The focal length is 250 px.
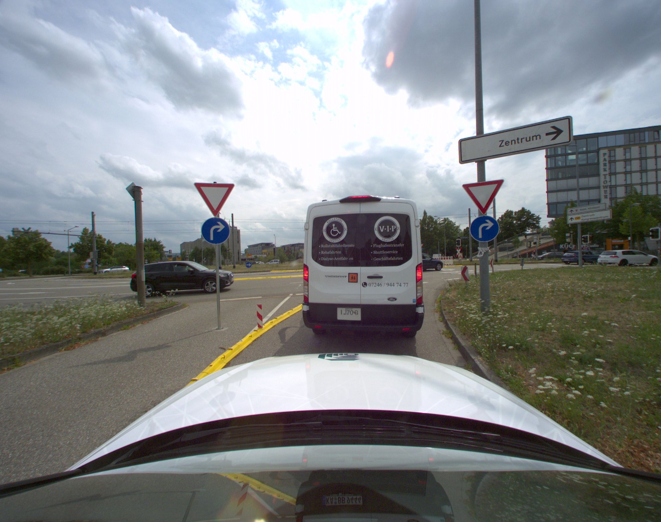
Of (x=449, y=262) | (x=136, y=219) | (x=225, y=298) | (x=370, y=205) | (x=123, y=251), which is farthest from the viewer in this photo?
(x=123, y=251)

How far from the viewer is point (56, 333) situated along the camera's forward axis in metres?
4.62

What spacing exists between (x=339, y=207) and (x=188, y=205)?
11.0 feet

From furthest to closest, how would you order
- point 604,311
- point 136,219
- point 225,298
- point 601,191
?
1. point 601,191
2. point 225,298
3. point 136,219
4. point 604,311

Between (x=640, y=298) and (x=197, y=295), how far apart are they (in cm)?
1492

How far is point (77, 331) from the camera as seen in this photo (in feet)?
15.8

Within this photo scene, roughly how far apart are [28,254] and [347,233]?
70.6m

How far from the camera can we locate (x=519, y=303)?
6324mm

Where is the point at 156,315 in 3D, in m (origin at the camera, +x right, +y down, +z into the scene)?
(-4.87, 1.52, 6.75)

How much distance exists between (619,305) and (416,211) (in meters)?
6.07

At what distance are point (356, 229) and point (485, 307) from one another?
3.03m

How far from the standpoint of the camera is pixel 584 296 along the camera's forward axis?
7156mm

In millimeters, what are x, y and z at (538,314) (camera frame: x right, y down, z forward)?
(4034, 1083, 4914)

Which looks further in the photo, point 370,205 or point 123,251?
point 123,251

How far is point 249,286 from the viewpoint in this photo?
13.4 meters

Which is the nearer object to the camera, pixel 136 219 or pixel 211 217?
pixel 211 217

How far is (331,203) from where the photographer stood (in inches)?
164

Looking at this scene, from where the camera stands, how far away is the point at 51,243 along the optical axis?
4856cm

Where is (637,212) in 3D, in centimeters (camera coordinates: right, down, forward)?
(4475, -692, 3658)

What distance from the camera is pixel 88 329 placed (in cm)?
499

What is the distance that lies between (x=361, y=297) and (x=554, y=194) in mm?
79743

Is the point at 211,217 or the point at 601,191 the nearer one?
the point at 211,217

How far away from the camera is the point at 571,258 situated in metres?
25.2
